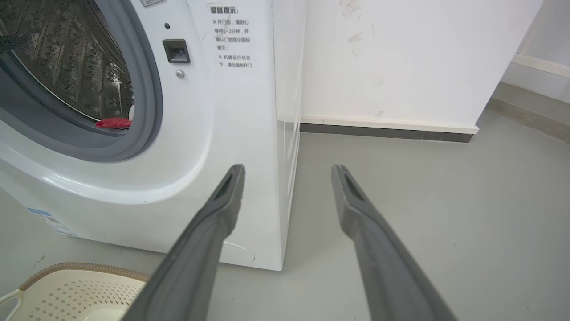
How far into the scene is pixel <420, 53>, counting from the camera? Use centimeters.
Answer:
69.1 cm
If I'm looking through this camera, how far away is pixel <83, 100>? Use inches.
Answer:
20.7 in
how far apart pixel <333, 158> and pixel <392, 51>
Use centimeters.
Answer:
40.2 cm
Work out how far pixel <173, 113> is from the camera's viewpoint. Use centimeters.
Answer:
26.9 cm
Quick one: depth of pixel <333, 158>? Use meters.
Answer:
0.824 m
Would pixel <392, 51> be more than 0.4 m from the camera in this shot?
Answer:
Yes
